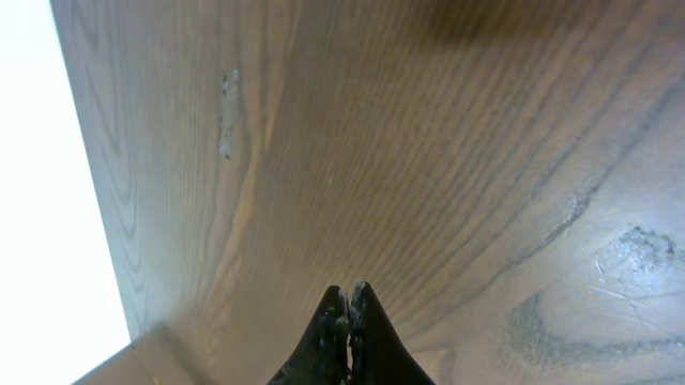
**Is it the case that pixel (157,185) lies farther from the camera than pixel (589,230)?**
yes

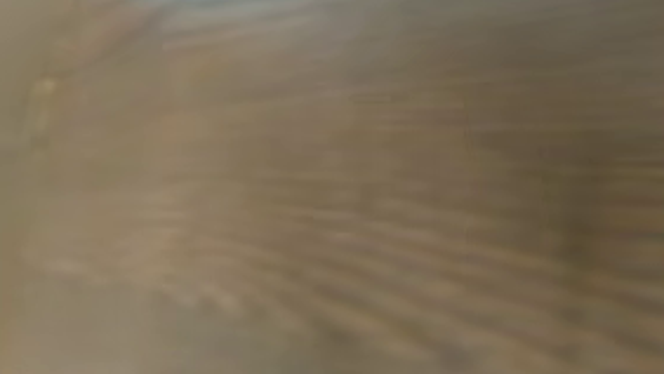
**Is it the case that pixel (326,224) lies farther from the camera than pixel (248,81)?**
no

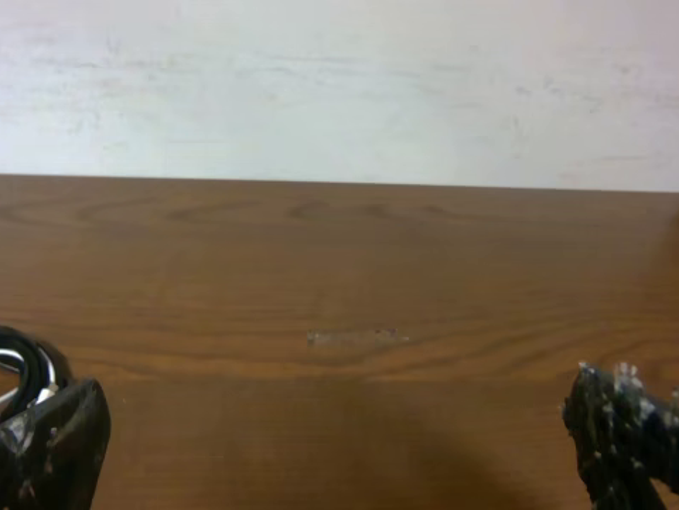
**Is it the case that pixel (81,132) lies farther from the camera than pixel (644,454)?**
yes

